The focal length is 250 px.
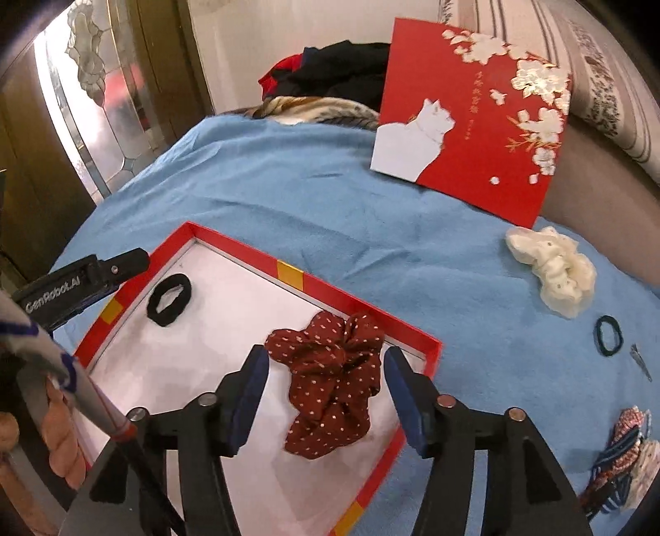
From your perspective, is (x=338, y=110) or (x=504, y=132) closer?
(x=504, y=132)

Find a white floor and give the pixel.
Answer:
[230,316]

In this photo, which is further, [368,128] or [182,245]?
[368,128]

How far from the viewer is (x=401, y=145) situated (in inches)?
10.65

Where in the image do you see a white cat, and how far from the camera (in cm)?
(420, 141), 25.5 cm

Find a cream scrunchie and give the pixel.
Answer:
[553, 271]

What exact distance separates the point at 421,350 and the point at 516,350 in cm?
8.8

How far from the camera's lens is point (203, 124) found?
428mm

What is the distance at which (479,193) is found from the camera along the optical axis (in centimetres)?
25.1

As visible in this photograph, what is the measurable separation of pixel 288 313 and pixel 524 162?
1.004 feet

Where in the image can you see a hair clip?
[639,360]

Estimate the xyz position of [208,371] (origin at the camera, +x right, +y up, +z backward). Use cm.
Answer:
(-8.7, -6.4, -16.6)

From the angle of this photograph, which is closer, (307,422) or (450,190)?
(307,422)

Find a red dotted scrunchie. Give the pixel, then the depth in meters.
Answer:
(334, 375), 0.134 meters

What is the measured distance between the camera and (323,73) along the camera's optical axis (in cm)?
41.1

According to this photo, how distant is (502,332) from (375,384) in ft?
0.400

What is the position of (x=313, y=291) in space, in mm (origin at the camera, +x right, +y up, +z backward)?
(-9, -5, -188)

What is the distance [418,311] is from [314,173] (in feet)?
0.746

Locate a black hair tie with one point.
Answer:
[169, 305]

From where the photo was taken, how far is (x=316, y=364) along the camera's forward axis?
133 mm

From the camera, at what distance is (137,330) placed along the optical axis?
18.7cm

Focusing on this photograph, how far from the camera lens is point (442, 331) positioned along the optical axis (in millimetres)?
177

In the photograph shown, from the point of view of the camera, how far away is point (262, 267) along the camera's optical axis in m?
0.209
